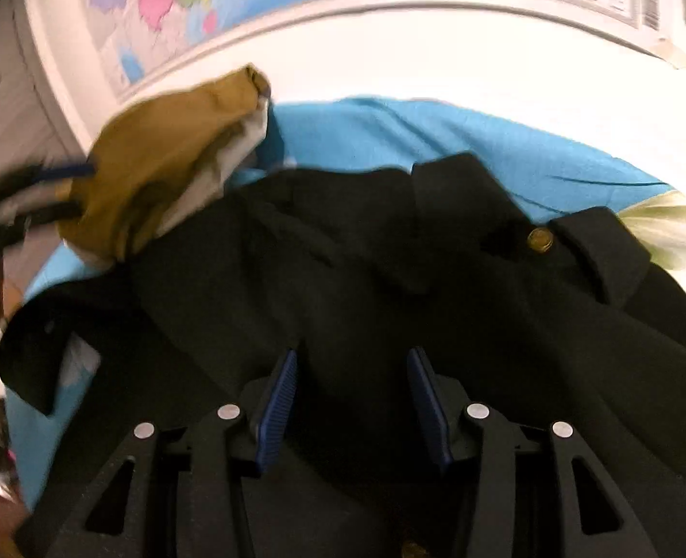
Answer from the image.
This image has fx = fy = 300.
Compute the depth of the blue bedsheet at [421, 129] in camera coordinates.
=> 21 cm
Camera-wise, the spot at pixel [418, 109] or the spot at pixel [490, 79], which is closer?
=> the spot at pixel [490, 79]
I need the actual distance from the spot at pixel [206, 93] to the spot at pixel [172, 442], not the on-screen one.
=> 33 cm
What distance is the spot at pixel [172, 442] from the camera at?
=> 6 cm
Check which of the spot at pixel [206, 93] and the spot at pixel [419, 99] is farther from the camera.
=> the spot at pixel [206, 93]
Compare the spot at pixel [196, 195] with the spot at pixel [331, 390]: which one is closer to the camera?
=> the spot at pixel [331, 390]
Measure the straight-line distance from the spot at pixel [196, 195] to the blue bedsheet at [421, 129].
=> 19 cm
